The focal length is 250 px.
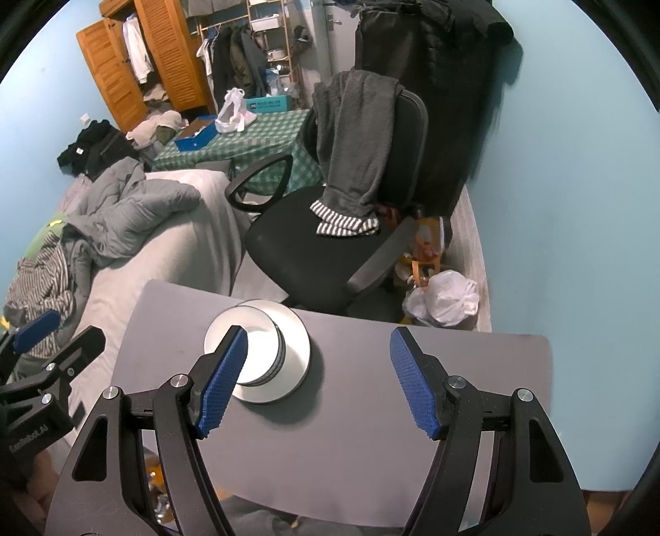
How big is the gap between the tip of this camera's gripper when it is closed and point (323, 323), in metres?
0.321

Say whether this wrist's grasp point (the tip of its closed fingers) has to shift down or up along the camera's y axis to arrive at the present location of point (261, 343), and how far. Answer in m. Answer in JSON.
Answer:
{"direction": "down", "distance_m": 0.060}

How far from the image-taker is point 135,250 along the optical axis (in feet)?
2.903

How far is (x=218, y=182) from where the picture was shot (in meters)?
1.123

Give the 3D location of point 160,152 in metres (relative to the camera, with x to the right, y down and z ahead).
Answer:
(-1.187, -0.870, 1.478)

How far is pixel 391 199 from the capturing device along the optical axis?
725 millimetres

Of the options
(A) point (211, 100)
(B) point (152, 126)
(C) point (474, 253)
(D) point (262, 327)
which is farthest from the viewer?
(A) point (211, 100)

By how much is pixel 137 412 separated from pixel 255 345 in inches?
10.16

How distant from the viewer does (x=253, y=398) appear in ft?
1.120

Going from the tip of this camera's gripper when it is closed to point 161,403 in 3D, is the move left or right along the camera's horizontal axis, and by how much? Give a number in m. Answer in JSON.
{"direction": "left", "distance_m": 0.054}

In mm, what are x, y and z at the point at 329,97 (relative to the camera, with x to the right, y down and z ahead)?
(29, -521, 644)

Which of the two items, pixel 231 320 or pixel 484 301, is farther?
pixel 484 301

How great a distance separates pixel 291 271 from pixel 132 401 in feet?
2.300

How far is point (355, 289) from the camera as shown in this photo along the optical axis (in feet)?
1.781

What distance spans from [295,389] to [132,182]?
1390mm

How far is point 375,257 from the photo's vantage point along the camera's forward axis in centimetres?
56.8

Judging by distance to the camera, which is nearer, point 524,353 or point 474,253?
point 524,353

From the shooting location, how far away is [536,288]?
439mm

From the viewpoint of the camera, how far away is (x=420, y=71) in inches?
23.01

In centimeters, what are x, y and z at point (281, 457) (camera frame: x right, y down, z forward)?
(-6.3, 31.0, 33.1)

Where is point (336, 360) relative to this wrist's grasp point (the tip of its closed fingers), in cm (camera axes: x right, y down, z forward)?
(2.7, 11.7, 28.2)

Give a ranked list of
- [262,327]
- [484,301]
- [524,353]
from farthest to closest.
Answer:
1. [484,301]
2. [524,353]
3. [262,327]

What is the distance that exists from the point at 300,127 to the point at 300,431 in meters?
1.480

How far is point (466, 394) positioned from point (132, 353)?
0.615m

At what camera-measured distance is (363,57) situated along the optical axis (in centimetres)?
59.4

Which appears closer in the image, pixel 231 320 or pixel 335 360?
pixel 231 320

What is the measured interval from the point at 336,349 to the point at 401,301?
2.519 ft
